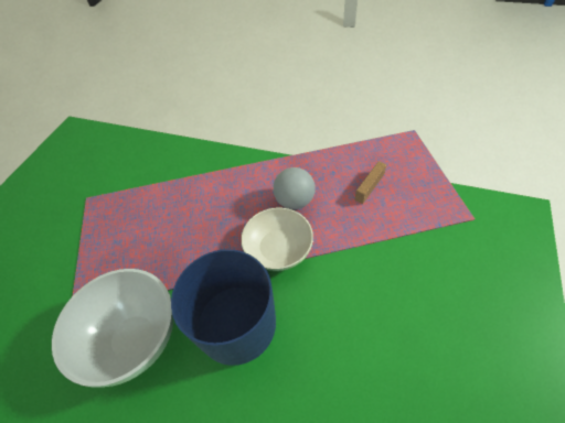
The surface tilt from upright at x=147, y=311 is 53°.
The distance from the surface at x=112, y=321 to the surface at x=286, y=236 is 10.6 inches.
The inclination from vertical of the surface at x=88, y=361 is 41°.
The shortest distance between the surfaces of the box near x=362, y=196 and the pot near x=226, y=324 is 8.4 inches.
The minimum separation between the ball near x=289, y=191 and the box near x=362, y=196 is 2.6 inches.
